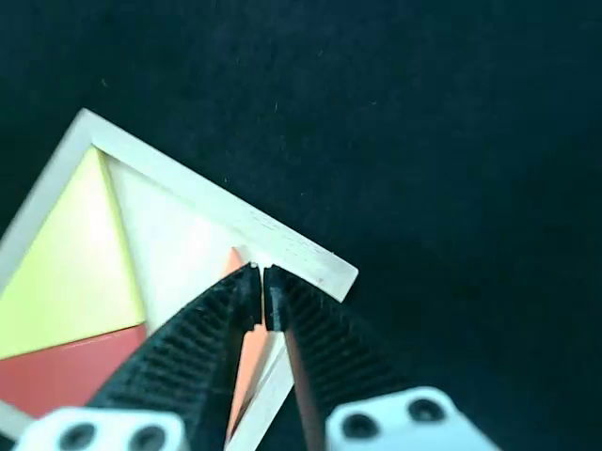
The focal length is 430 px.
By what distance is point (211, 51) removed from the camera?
169 mm

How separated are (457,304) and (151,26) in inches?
6.50

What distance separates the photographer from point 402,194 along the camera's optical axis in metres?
0.174

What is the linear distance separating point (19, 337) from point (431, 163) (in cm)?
17.5

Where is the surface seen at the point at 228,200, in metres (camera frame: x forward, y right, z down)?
(0.168, -0.027, -0.007)

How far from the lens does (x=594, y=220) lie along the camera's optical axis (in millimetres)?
180

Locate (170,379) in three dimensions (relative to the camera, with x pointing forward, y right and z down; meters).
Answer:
(0.086, -0.025, 0.032)

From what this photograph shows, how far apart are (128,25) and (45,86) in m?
0.039

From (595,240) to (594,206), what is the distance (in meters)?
0.014

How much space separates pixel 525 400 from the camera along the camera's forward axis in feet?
0.589

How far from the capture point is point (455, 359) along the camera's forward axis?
0.581 ft

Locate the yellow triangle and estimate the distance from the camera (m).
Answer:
(65, 272), 0.163 m

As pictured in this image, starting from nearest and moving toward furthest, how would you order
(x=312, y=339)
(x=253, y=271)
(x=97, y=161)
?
(x=312, y=339) < (x=253, y=271) < (x=97, y=161)

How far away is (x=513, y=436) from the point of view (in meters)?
0.179

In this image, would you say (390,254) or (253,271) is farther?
(390,254)

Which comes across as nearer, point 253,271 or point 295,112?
point 253,271

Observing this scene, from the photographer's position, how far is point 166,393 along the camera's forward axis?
82 millimetres

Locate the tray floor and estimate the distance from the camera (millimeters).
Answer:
(178, 248), 169 millimeters

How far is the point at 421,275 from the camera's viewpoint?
17.5 centimetres
